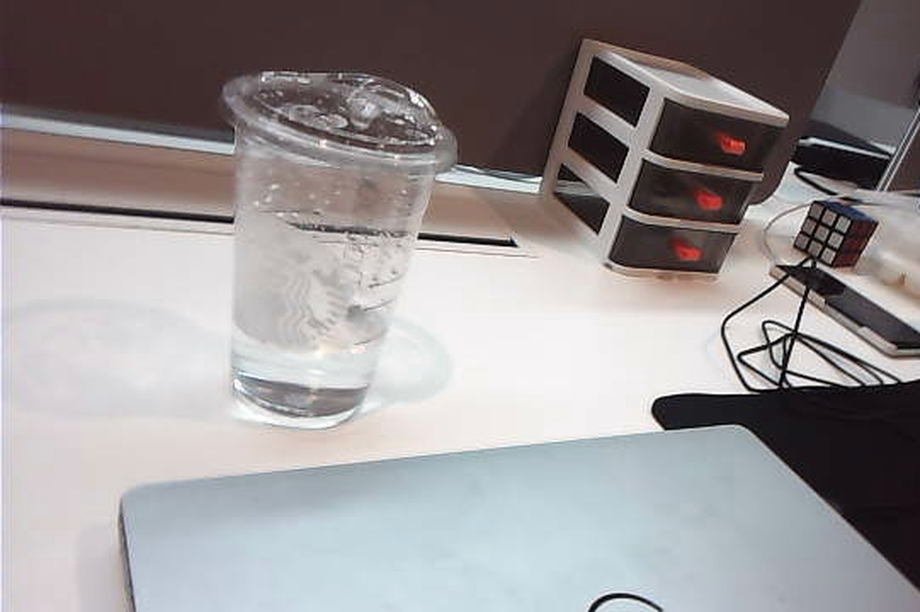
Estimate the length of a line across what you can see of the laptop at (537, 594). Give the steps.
Physical size ≈ 33.0 cm
Opposite edges: (131, 594), (919, 594)
Size in pixels = 919 - 131 = 788 px
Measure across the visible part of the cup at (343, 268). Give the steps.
Physical size ≈ 16.0 cm
Opposite edges: (337, 73), (348, 416)
Size in pixels = sqrt((348 - 337)^2 + (416 - 73)^2) = 343 px
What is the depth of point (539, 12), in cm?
67.7
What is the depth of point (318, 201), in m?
0.305
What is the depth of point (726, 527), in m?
0.367
